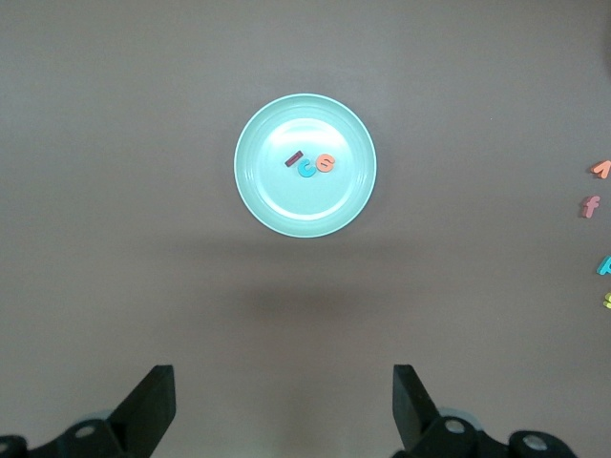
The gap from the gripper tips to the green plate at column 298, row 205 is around 38.7 centimetres.
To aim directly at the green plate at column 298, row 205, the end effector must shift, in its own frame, up.
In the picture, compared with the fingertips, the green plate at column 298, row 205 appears higher.
